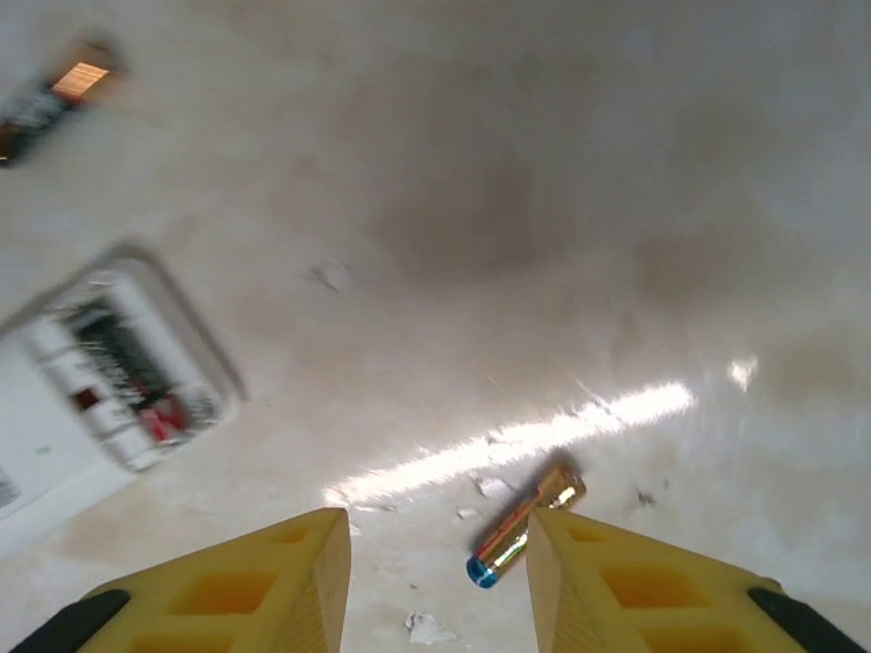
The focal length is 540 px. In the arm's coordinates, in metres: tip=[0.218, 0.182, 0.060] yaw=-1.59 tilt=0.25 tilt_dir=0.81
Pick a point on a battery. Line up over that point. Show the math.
Battery: pixel (561, 486)
Where the gripper would land: (474, 405)
Gap right in the picture ≈ 0.024 m
Gap up in the picture ≈ -0.023 m
Picture right, in the arm's axes = (cos(yaw), sin(yaw)) = (cos(-1.59), sin(-1.59)) = (-0.019, -1.000)
Picture up, in the arm's axes = (-sin(yaw), cos(yaw)) = (1.000, -0.019)
Move = gap right · picture right + gap up · picture up = 0.024 · (-0.019, -1.000) + (-0.023) · (1.000, -0.019) = (-0.023, -0.024) m
Goal = tip + move = (0.218, 0.182) + (-0.023, -0.024) = (0.195, 0.158) m
Distance to move = √((-0.023)² + (-0.024)²) = 0.033 m
Lined up to begin with (within 0.02 m)? 0.033 ≥ 0.02, so no
